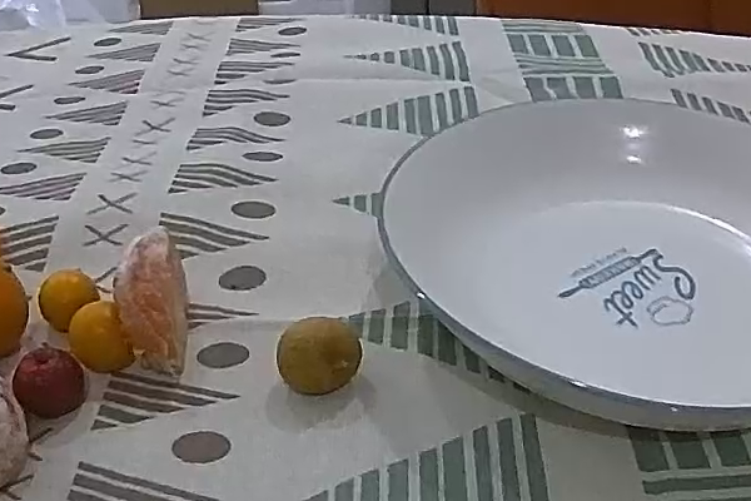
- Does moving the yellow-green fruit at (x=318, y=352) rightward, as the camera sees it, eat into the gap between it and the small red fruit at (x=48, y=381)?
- no
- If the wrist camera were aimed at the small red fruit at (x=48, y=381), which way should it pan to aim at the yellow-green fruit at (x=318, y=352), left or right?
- right
